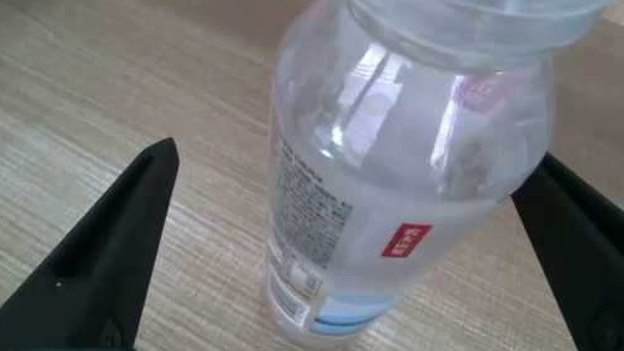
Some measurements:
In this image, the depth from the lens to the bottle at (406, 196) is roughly 6.8 cm.
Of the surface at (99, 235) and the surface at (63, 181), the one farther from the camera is the surface at (63, 181).
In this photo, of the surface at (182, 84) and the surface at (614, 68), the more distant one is the surface at (614, 68).
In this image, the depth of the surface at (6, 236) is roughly 19.8 cm.
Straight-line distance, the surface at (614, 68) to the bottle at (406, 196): 33.7 cm.
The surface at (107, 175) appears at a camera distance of 22.2 cm.
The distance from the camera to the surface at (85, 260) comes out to 7.7 cm.
